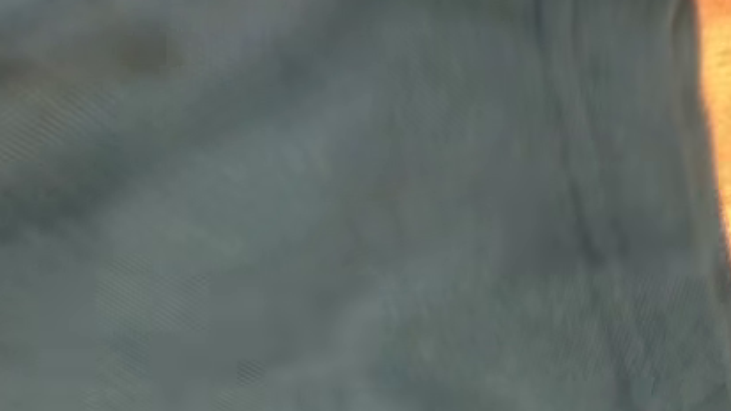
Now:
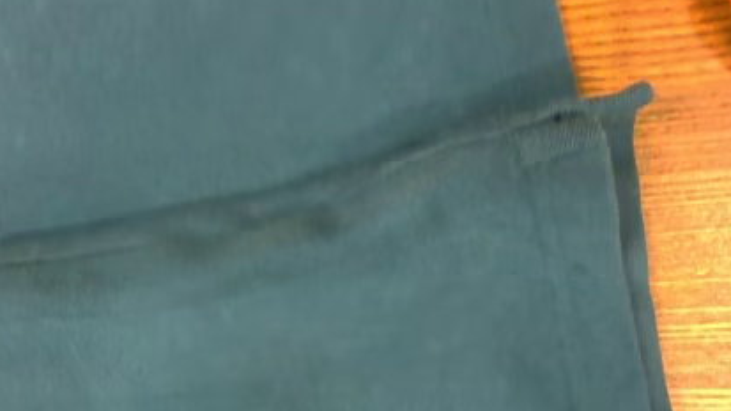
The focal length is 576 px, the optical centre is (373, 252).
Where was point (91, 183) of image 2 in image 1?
out of view
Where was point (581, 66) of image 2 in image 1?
out of view
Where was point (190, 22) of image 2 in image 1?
out of view
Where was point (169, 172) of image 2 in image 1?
out of view
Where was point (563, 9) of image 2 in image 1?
out of view
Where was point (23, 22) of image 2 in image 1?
out of view
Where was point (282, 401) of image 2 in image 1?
out of view
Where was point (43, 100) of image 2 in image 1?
out of view
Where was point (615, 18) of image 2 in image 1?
out of view
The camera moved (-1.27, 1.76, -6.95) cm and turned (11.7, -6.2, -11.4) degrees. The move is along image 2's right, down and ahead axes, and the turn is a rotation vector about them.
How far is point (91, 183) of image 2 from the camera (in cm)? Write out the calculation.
In image 1: out of view, so can't triangulate
Estimated depth ≈ 20.4 cm
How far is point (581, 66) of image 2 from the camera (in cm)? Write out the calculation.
In image 1: out of view, so can't triangulate
Estimated depth ≈ 18.5 cm
